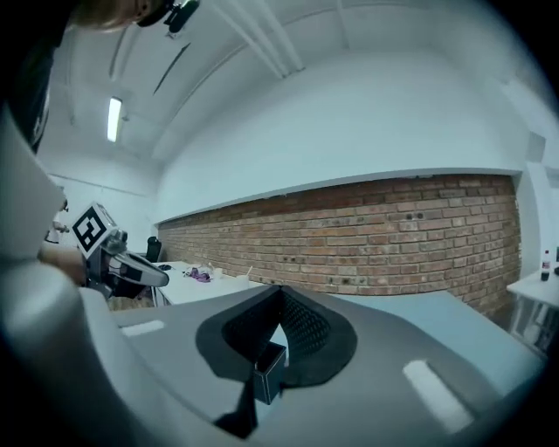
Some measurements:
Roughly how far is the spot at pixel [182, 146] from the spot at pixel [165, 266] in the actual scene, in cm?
approximately 229.7 cm
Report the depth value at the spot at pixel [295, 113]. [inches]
approximately 32.1 in
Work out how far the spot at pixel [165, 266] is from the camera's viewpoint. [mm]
approximately 1085 mm
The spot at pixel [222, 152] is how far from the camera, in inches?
approximately 46.8 in
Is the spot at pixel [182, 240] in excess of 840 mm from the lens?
yes
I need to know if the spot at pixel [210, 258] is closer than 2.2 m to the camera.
yes
